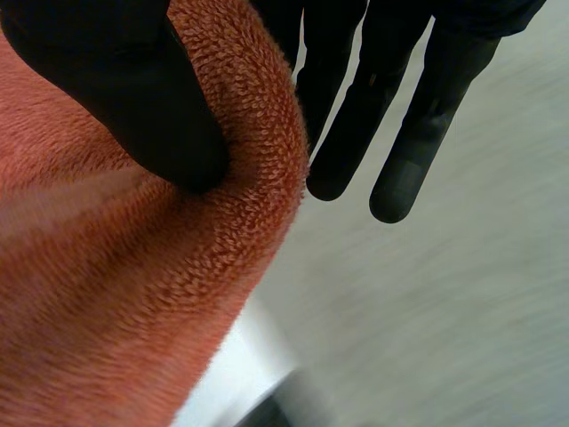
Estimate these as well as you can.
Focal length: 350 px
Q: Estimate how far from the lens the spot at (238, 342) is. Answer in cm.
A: The range from the camera to the spot at (238, 342) is 48.2 cm.
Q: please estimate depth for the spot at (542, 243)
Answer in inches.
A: The spot at (542, 243) appears at a camera distance of 17.6 in.
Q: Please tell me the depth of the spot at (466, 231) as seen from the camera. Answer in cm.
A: In camera coordinates, the spot at (466, 231) has a depth of 47.4 cm.
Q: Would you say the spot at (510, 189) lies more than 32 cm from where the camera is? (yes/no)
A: yes
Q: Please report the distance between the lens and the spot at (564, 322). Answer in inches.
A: The camera sees the spot at (564, 322) at a depth of 17.1 in.
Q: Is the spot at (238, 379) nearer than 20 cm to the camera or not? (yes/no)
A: no
